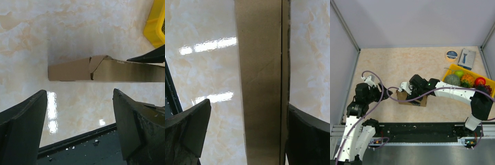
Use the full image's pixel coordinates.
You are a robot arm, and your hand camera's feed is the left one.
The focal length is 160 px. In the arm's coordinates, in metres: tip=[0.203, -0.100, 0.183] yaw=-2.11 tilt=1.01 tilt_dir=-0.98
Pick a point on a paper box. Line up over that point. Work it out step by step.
Paper box: at (108, 71)
Spot straight below the gripper: (27, 84)
Gap right in the image ~ 0.049 m
Gap up in the image ~ 0.021 m
Image right, in the arm's axes = (cos(yaw), sin(yaw)) = (cos(-2.11), sin(-2.11)) = (-0.513, -0.858)
Image up, in the arm's axes = (-sin(yaw), cos(yaw)) = (0.858, -0.513)
Move = gap right * image right + gap up * image up = 0.049 * (-0.513, -0.858) + 0.021 * (0.858, -0.513) = (-0.007, -0.053) m
New position = tip + move = (0.203, -0.100) + (-0.007, -0.053) = (0.196, -0.153) m
Length of the move = sqrt((-0.007)**2 + (-0.053)**2) = 0.053 m
Lined up already (within 0.02 m)? 0.053 >= 0.02, so no
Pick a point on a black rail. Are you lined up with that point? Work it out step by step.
Black rail: at (88, 145)
Spot straight below the gripper: (27, 84)
Gap right in the image ~ 0.144 m
Gap up in the image ~ -0.154 m
Image right, in the arm's axes = (cos(yaw), sin(yaw)) = (cos(-2.11), sin(-2.11)) = (-0.513, -0.858)
Image up, in the arm's axes = (-sin(yaw), cos(yaw)) = (0.858, -0.513)
Move = gap right * image right + gap up * image up = 0.144 * (-0.513, -0.858) + (-0.154) * (0.858, -0.513) = (-0.206, -0.045) m
New position = tip + move = (0.203, -0.100) + (-0.206, -0.045) = (-0.003, -0.145) m
Length of the move = sqrt((-0.206)**2 + (-0.045)**2) = 0.211 m
Lined up (within 0.02 m)? 0.211 >= 0.02, so no
